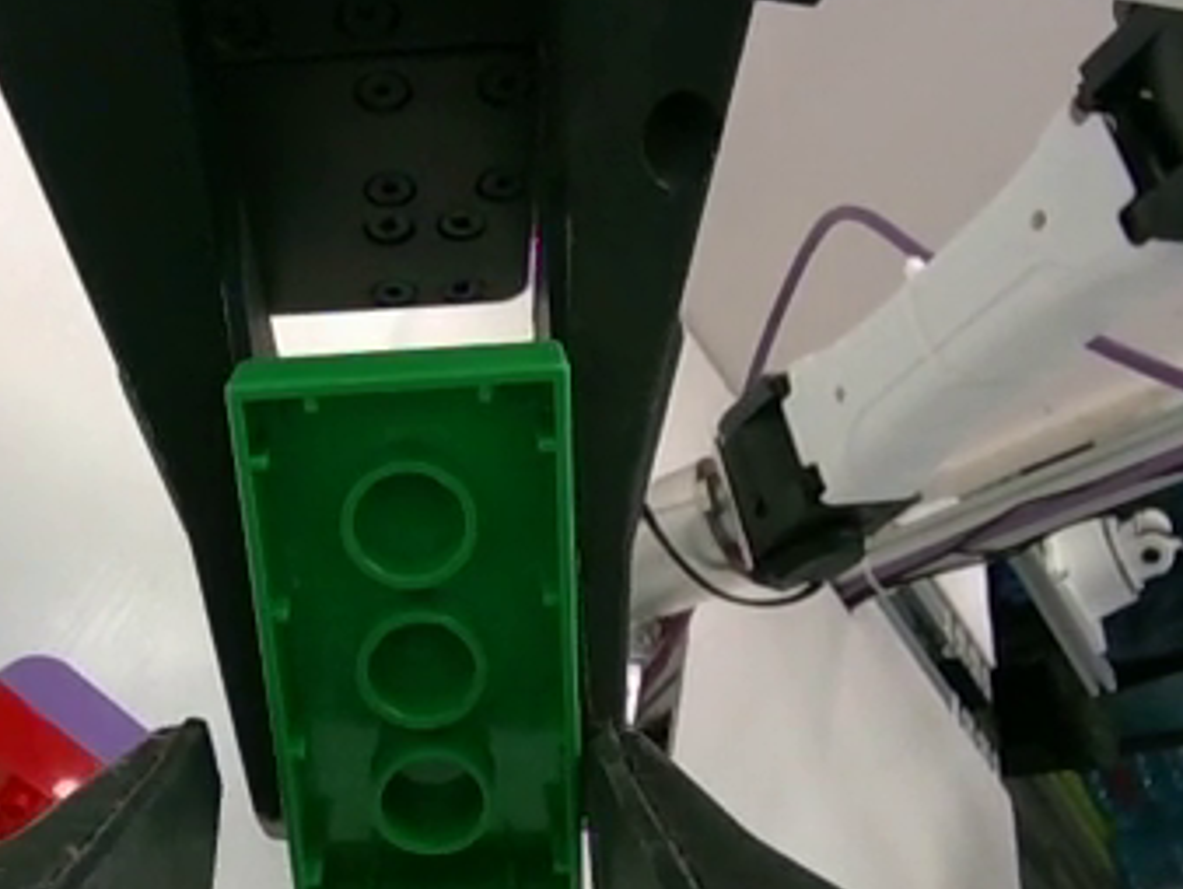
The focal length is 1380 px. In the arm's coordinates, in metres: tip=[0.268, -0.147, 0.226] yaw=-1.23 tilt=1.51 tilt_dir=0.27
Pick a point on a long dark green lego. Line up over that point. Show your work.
Long dark green lego: at (411, 526)
Spot straight below the gripper: (395, 760)
Error right in the picture ≈ -0.017 m
Error up in the picture ≈ 0.013 m
Picture right, in the arm's axes = (cos(yaw), sin(yaw)) = (cos(-1.23), sin(-1.23)) = (0.334, -0.942)
Picture up, in the arm's axes = (-sin(yaw), cos(yaw)) = (0.942, 0.334)
Move = error right × picture right + error up × picture up = -0.017 × (0.334, -0.942) + 0.013 × (0.942, 0.334) = (0.007, 0.020) m
Target = tip + move = (0.268, -0.147) + (0.007, 0.020) = (0.275, -0.127) m
Length of the move = √(0.007² + 0.020²) = 0.021 m
Lined up before moving (within 0.02 m)? 0.021 ≥ 0.02, so no
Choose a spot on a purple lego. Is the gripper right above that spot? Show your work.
Purple lego: at (36, 677)
Spot straight below the gripper: (395, 760)
Error right in the picture ≈ 0.064 m, ignoring height (the point only appears left of the landing spot because of the viewpoint)
Error up in the picture ≈ 0.121 m
Picture right, in the arm's axes = (cos(yaw), sin(yaw)) = (cos(-1.23), sin(-1.23)) = (0.334, -0.942)
Picture up, in the arm's axes = (-sin(yaw), cos(yaw)) = (0.942, 0.334)
Move = error right × picture right + error up × picture up = 0.064 × (0.334, -0.942) + 0.121 × (0.942, 0.334) = (0.135, -0.020) m
Target = tip + move = (0.268, -0.147) + (0.135, -0.020) = (0.403, -0.167) m
Length of the move = √(0.135² + (-0.020)²) = 0.136 m
Lined up (within 0.02 m)? 0.136 ≥ 0.02, so no
